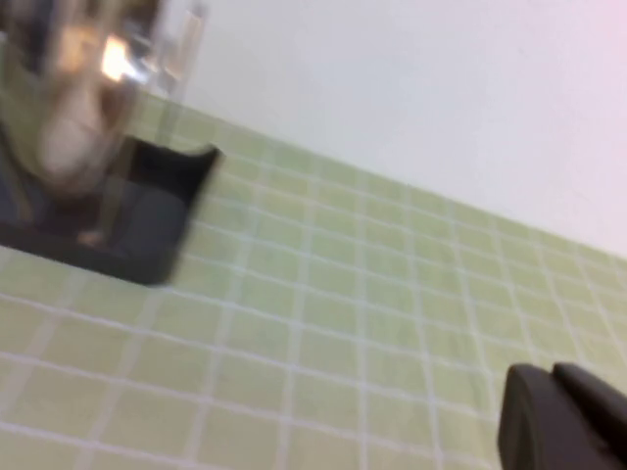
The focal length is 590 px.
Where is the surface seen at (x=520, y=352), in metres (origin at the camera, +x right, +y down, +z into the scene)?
(0.168, 0.085, 0.481)

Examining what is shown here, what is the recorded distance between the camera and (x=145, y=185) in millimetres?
478

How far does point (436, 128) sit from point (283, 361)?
1.008 ft

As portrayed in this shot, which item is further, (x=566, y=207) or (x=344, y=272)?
(x=566, y=207)

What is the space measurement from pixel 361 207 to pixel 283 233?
0.105 m

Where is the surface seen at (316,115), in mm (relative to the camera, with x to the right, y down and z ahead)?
(5, -131, 584)

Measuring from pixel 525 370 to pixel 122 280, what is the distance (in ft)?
1.071

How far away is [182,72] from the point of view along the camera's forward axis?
0.569 metres

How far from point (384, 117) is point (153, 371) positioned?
13.64 inches

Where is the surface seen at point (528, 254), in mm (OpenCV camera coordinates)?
(219, 6, 603)

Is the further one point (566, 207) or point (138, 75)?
point (566, 207)

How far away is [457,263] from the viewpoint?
1.789 ft

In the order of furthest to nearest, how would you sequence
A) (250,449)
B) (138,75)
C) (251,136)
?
1. (251,136)
2. (138,75)
3. (250,449)

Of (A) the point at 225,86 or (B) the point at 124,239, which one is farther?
(A) the point at 225,86

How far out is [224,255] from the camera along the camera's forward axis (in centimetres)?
44.6

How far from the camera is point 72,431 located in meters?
0.305

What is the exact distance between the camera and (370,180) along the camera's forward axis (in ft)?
1.987

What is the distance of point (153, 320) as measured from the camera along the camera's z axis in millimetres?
376

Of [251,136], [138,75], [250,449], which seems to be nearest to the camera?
[250,449]

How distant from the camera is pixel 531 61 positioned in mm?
533

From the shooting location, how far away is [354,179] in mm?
596

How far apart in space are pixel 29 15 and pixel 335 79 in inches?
12.81

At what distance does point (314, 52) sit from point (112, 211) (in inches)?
9.33
